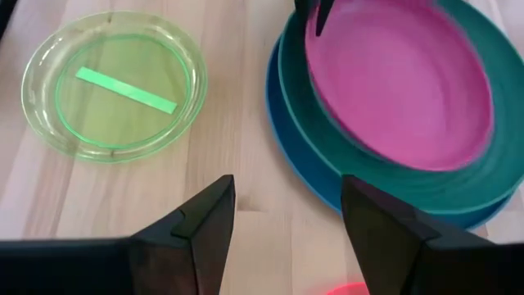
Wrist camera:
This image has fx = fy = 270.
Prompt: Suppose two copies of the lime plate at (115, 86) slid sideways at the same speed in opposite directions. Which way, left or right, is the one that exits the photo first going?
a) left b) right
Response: a

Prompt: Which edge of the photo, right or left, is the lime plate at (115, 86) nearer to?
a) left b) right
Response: a

